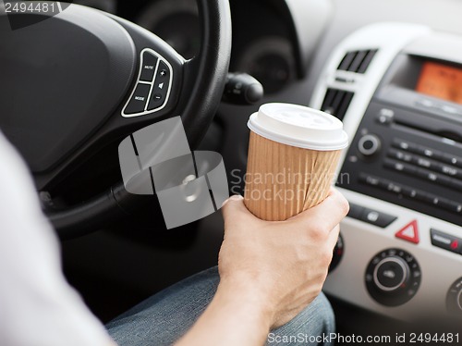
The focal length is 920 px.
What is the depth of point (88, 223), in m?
0.955
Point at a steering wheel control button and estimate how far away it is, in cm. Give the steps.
Pixel: (152, 82)
Edge pixels: (139, 116), (161, 56)
Size in pixels = sqrt((161 - 139)^2 + (116 - 56)^2) = 64 px
Physical size ≈ 6.6 cm
Depth = focal length * physical size / size in pixels = 920 * 6.6 / 64 = 94.9 cm
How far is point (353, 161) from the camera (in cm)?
116.2
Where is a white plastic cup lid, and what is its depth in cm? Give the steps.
Pixel: (298, 127)
Edge pixels: (250, 117), (347, 137)
Size in pixels = sqrt((347 - 250)^2 + (137 - 117)^2) = 99 px
Physical size ≈ 8.9 cm
Depth = focal length * physical size / size in pixels = 920 * 8.9 / 99 = 82.7 cm
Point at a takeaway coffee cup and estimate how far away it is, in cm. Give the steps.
Pixel: (290, 159)
Edge pixels: (265, 219), (311, 109)
Size in pixels = sqrt((311 - 265)^2 + (219 - 109)^2) = 119 px
Physical size ≈ 10.9 cm
Depth = focal length * physical size / size in pixels = 920 * 10.9 / 119 = 84.3 cm
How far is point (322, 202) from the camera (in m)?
0.871
